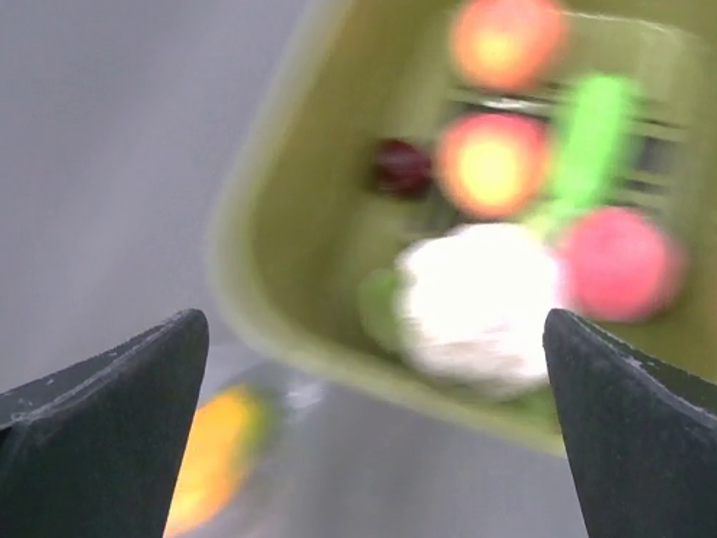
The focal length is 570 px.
### nearer the camera? pixel 338,159 or the white cauliflower at 478,303
white cauliflower at 478,303

### Depth-wise, the basket at 251,283 or pixel 544,479: which comes first?
basket at 251,283

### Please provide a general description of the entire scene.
A blurred view from above shows an olive or cream-coloured container holding several rounded reddish items, a long green item, a small dark red item and a large white item with green at its edge. A yellow-orange item with a green end lies outside the container on a grey surface. Two dark gripper fingers are visible at the lower left and lower right.

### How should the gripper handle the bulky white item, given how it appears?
It should be grasped gently around its sides with light, even pressure so that its surface is not crushed.

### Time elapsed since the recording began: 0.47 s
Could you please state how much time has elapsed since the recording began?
The elapsed time since the recording began is 0.47 s.

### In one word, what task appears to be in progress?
Sorting

